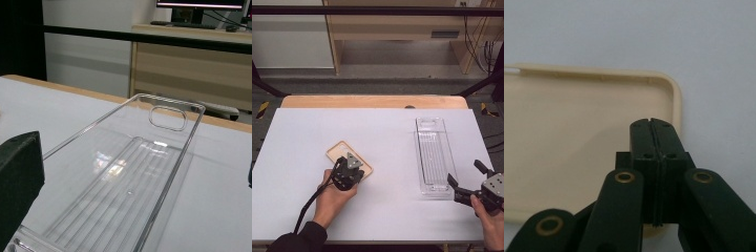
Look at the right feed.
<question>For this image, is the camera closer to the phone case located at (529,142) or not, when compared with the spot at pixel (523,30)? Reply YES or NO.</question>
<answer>YES</answer>
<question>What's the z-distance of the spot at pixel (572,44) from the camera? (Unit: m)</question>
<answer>approximately 0.149 m</answer>
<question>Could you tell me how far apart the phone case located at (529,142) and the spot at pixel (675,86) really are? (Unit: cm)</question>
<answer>approximately 8.2 cm</answer>
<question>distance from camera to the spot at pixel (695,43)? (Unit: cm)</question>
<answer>approximately 14.7 cm</answer>
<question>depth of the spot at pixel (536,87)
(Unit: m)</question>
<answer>approximately 0.136 m</answer>
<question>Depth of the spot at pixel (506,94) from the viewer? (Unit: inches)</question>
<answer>approximately 5.3 in</answer>
